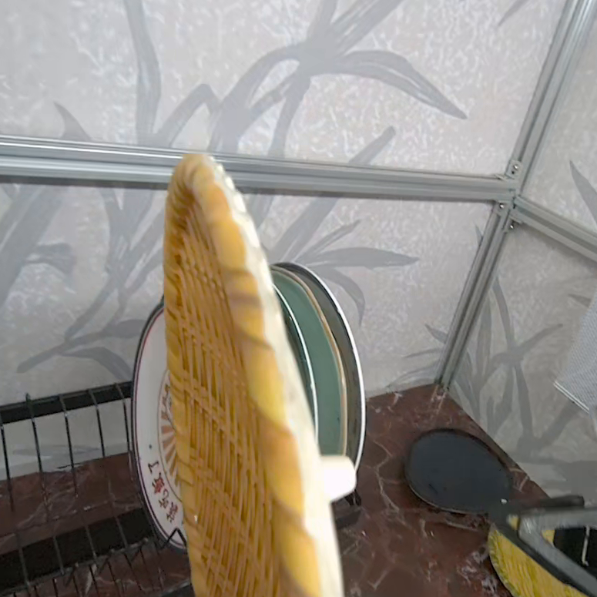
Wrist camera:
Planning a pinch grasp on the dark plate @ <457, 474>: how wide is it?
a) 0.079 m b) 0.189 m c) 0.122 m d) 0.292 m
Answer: b
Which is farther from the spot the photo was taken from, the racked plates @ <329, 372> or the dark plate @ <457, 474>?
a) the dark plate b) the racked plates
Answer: a
